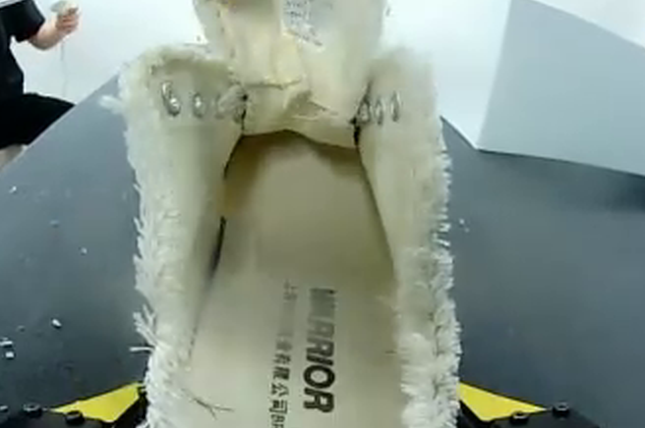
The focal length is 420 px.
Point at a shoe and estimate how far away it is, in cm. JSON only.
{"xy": [288, 158], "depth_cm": 18.3}
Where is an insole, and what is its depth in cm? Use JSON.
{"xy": [292, 364], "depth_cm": 11.8}
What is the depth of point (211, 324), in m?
0.127
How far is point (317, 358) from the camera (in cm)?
12.0
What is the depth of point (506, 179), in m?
0.290
